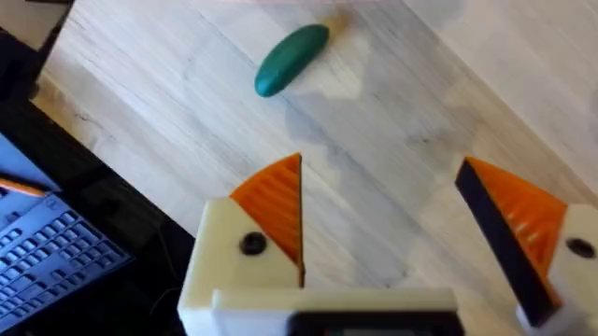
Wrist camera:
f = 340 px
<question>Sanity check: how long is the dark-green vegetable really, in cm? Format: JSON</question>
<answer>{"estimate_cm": 9.4}</answer>
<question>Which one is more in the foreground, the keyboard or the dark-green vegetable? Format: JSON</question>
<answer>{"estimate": "dark-green vegetable"}</answer>
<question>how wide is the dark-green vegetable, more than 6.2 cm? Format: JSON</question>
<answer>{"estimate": false}</answer>
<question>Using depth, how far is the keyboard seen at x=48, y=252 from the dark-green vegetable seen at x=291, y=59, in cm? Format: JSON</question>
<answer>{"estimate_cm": 43.1}</answer>
